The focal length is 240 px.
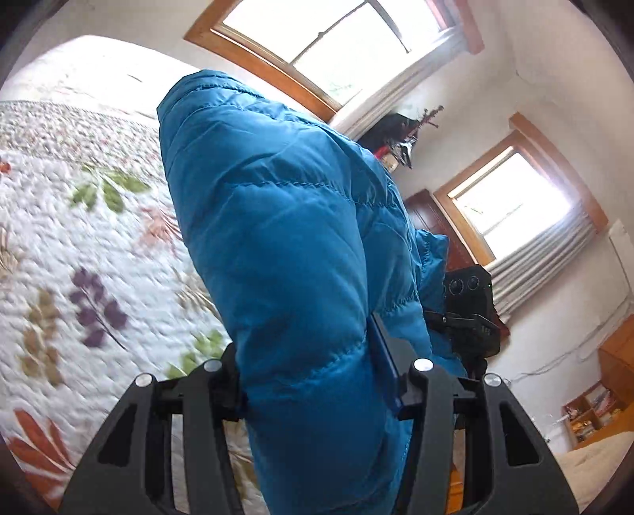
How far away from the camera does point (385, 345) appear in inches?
3.43

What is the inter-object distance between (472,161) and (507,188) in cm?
52.5

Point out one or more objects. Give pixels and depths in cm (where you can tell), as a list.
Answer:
- blue puffer jacket [285, 237]: 8.4 cm
- white quilted bedspread [79, 246]

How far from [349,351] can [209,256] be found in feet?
0.210

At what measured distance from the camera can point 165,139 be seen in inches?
4.19

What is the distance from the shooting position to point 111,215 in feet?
0.630

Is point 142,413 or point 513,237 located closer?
point 142,413

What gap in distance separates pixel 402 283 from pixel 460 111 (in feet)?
9.410

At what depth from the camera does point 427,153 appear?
232.0cm

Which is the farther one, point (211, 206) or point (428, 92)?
point (428, 92)

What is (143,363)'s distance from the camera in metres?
0.150

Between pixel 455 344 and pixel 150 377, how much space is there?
9.81 inches

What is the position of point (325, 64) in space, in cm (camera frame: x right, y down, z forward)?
(5.7, -161.2, 152.2)

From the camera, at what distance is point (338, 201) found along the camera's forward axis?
4.09 inches

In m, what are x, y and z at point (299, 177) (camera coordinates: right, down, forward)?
(-0.008, -0.034, 0.096)

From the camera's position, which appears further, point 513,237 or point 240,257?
point 513,237

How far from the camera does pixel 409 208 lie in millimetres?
2562

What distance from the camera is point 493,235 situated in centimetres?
211.5
